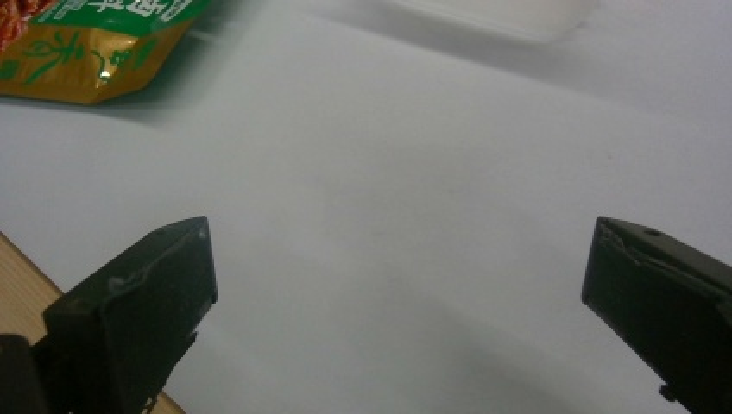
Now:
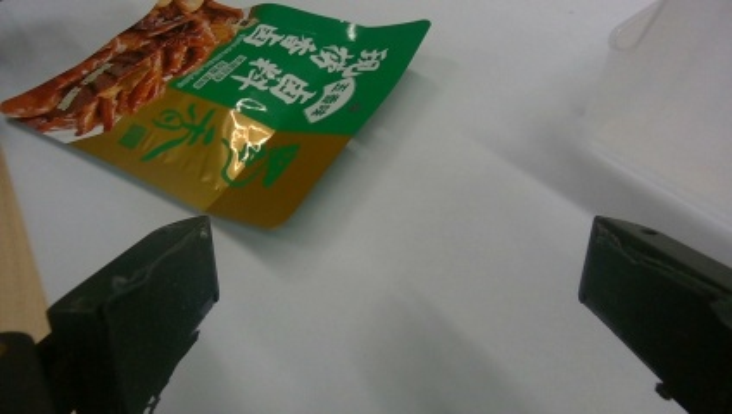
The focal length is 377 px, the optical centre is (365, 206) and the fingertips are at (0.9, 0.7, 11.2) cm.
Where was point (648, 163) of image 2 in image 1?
out of view
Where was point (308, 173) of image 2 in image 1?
[165, 49]
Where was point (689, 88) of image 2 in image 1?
out of view
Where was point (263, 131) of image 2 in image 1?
[127, 39]
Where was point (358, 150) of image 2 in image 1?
[207, 38]
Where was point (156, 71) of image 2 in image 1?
[13, 15]
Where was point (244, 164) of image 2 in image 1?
[116, 66]
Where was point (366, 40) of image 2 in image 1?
out of view
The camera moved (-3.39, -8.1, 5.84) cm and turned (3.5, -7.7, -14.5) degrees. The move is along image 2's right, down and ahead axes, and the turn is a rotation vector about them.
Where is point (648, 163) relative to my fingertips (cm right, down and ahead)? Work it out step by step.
Same point in image 1: out of view, so can't triangulate
Estimated depth: about 17.7 cm
Right of the camera: about 13.5 cm
Down from the camera: about -2.1 cm
From the fingertips = (right, down, depth) - fingertips = (13.5, -2.1, 17.7) - (0.9, 0.7, 11.2) = (12.6, -2.8, 6.5) cm
Between the fingers? no
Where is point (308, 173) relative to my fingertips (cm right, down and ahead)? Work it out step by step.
Same point in image 1: (165, 49)
Lens distortion: small
Without the rotation = (165, 49) rotated by (-3.5, 7.7, 14.5) degrees = (268, 47)
Parallax in y = 47 - 173 = -126 px
Pixels from centre = 47 - 206 = -159 px
Depth = (focal length * move down - pixels from centre * move ahead) / parallax = (377 * (-8.1) - (-159) * 5.84) / (-126) = (-3053.7 - (-928.56)) / (-126) = -2125.14 / (-126) = 16.9 cm
Right of the camera = (x - centre x) * depth / focal length = (308 - 365) * 16.9 / 377 = -2.6 cm
Down from the camera = (y - centre y) * depth / focal length = (173 - 206) * 16.9 / 377 = -1.5 cm
From the fingertips = (right, down, depth) - fingertips = (-2.6, -1.5, 16.9) - (0.9, 0.7, 11.2) = (-3.5, -2.2, 5.7) cm
Between the fingers? no
